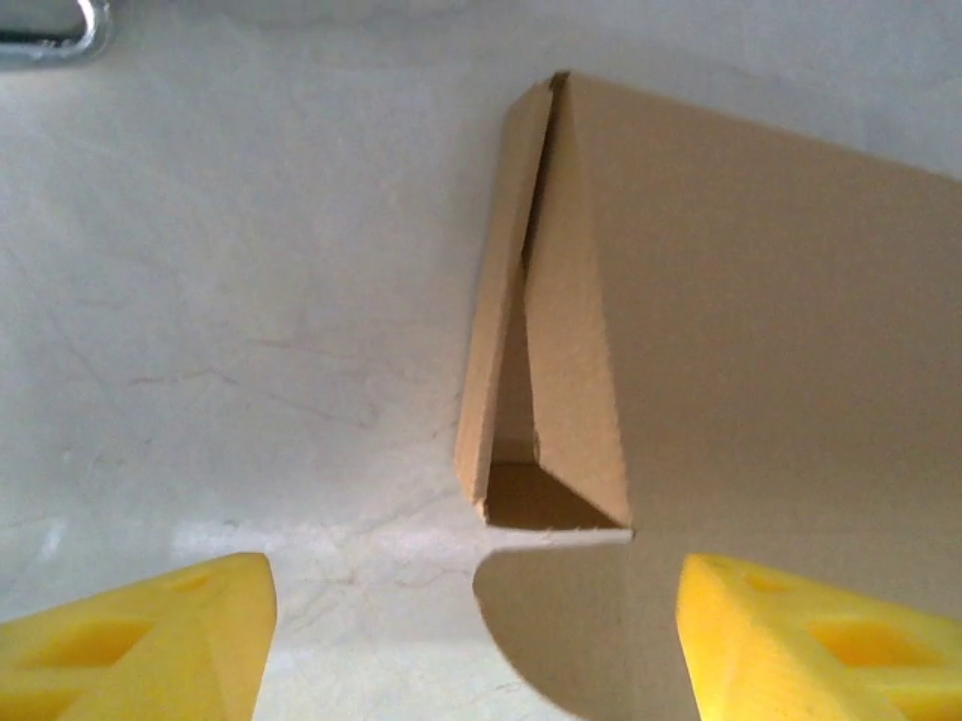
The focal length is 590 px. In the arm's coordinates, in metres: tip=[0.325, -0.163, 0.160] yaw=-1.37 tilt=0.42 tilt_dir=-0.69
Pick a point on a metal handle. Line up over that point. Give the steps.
Metal handle: at (24, 51)
Where the gripper would land: (351, 386)
Offset right in the picture ≈ -0.089 m
Offset up in the picture ≈ 0.107 m
Picture right, in the arm's axes = (cos(yaw), sin(yaw)) = (cos(-1.37), sin(-1.37)) = (0.199, -0.980)
Picture up, in the arm's axes = (-sin(yaw), cos(yaw)) = (0.980, 0.199)
Move = offset right * picture right + offset up * picture up = -0.089 * (0.199, -0.980) + 0.107 * (0.980, 0.199) = (0.087, 0.109) m
Target = tip + move = (0.325, -0.163) + (0.087, 0.109) = (0.412, -0.054) m
Length of the move = sqrt(0.087^2 + 0.109^2) = 0.139 m
Already lined up (within 0.02 m)? 0.139 >= 0.02, so no
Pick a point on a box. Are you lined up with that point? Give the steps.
Box: at (716, 359)
Where the gripper would land: (351, 386)
Offset right in the picture ≈ 0.088 m
Offset up in the picture ≈ 0.021 m
Picture right, in the arm's axes = (cos(yaw), sin(yaw)) = (cos(-1.37), sin(-1.37)) = (0.199, -0.980)
Picture up, in the arm's axes = (-sin(yaw), cos(yaw)) = (0.980, 0.199)
Move = offset right * picture right + offset up * picture up = 0.088 * (0.199, -0.980) + 0.021 * (0.980, 0.199) = (0.038, -0.082) m
Target = tip + move = (0.325, -0.163) + (0.038, -0.082) = (0.363, -0.245) m
Length of the move = sqrt(0.038^2 + (-0.082)^2) = 0.090 m
Lined up (within 0.02 m)? 0.090 >= 0.02, so no
